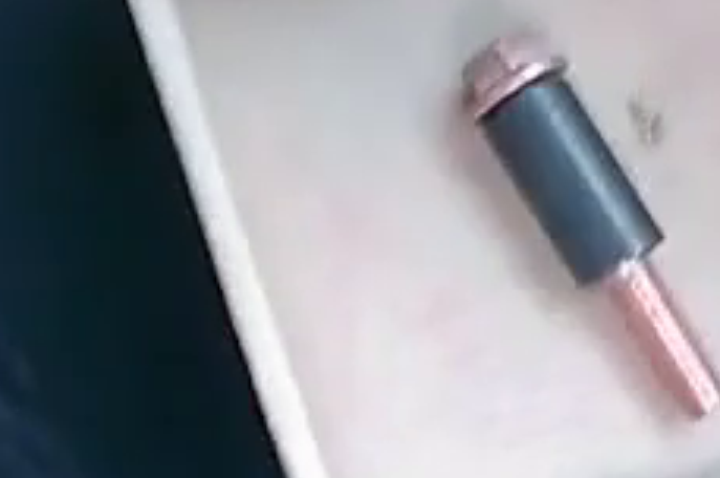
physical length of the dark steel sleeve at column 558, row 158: 1.4 in
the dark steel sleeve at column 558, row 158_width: 0.7 in
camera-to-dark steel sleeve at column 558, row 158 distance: 10.1 in
